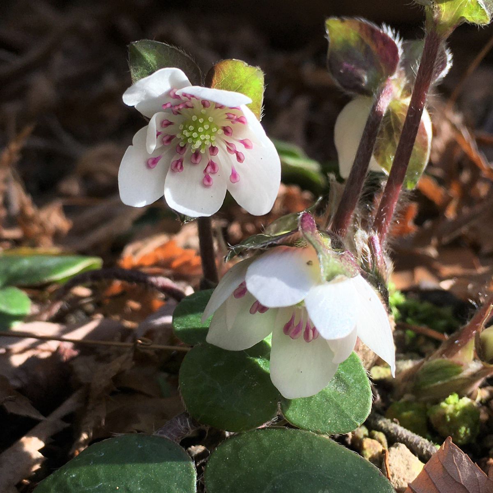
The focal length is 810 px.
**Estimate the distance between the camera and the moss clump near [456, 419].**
0.111 meters

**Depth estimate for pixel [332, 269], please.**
0.090 meters

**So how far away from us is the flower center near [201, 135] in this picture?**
0.106 meters

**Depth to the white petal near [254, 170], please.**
0.102 meters

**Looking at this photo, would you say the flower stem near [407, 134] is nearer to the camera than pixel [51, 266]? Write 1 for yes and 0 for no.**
1

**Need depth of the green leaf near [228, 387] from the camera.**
0.101 meters

